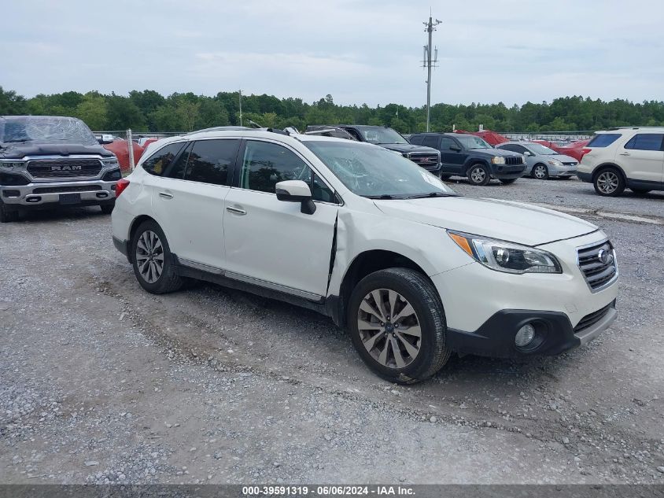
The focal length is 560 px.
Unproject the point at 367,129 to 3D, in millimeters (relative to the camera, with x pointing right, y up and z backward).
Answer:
(1051, 3513, -16515)

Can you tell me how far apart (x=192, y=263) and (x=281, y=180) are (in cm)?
133

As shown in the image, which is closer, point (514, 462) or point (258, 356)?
point (514, 462)

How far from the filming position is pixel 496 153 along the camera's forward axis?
57.7 ft

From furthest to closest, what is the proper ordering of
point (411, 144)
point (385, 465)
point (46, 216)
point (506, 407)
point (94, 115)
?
1. point (94, 115)
2. point (411, 144)
3. point (46, 216)
4. point (506, 407)
5. point (385, 465)

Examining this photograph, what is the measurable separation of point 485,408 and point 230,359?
1933 millimetres

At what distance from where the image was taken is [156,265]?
5.82m

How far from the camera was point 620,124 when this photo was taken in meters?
64.6

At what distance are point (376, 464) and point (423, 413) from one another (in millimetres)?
647

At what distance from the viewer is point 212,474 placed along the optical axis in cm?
294

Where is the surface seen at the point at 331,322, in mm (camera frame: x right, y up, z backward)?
(-4, -680, -5168)

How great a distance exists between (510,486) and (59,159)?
31.8ft

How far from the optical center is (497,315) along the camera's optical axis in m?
3.41

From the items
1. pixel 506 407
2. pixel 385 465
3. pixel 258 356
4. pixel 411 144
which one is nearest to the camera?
pixel 385 465

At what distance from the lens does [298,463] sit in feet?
9.95

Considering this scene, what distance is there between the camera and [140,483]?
2.87m

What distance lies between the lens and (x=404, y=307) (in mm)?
3740

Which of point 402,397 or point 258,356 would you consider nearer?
point 402,397

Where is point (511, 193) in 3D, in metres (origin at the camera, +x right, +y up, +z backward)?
(4.81, 1.49, -15.04)

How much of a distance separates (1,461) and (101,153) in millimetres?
8687

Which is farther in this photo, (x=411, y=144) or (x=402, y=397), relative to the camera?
(x=411, y=144)

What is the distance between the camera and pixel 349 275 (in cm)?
414

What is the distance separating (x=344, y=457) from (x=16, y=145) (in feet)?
31.2
